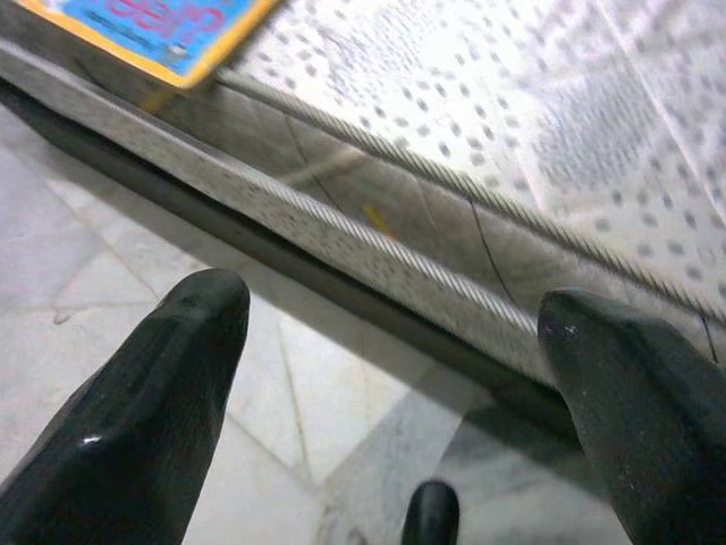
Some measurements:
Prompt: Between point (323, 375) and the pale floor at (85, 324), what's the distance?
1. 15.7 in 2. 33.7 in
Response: 1.

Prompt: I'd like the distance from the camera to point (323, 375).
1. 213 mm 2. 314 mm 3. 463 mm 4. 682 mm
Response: 4.

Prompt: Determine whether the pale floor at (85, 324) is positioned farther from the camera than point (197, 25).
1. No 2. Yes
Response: 2.

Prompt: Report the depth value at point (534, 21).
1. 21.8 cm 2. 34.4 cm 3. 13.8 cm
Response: 2.

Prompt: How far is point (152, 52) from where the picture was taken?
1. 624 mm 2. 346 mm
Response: 2.

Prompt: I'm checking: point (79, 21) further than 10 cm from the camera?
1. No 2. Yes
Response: 2.

